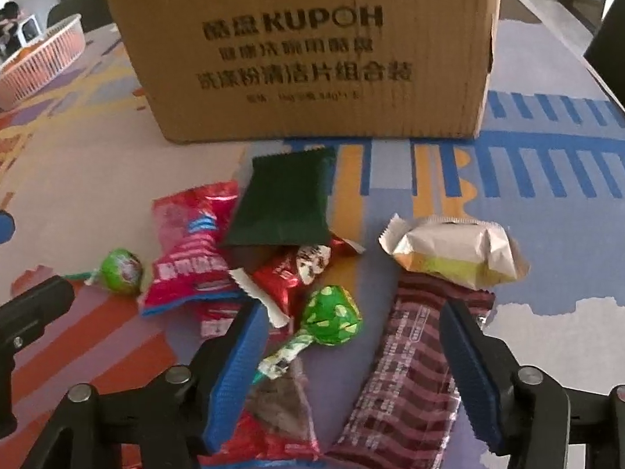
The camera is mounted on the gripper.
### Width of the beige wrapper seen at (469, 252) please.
Close to 1 in.

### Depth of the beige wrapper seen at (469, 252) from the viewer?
Its depth is about 6 in.

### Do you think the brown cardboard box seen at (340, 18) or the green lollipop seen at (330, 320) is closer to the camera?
The green lollipop is closer.

